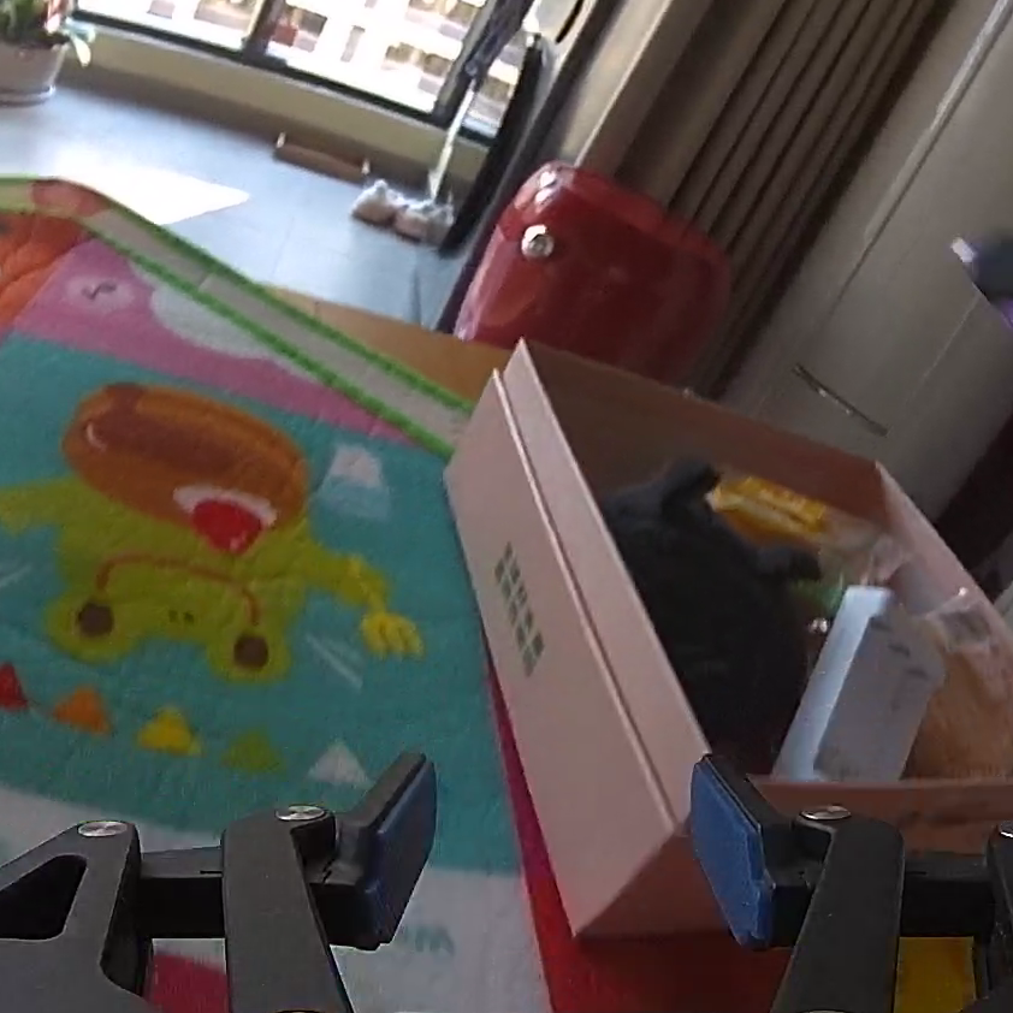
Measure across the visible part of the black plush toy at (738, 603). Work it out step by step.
Physical size ≈ 8.2 cm
Opposite edges: (674, 465), (792, 717)
Size in the image = sqrt((792 - 674)^2 + (717 - 465)^2) = 278 px
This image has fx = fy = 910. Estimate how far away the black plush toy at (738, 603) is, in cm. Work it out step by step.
Distance from the camera = focal length * physical size / size in the image = 910 * 8.2 / 278 = 26.8 cm
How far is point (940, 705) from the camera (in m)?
0.288
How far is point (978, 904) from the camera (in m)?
0.087
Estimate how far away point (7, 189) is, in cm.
37.1
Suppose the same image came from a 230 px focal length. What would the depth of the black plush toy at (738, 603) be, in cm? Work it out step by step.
Distance from the camera = focal length * physical size / size in the image = 230 * 8.2 / 278 = 6.8 cm
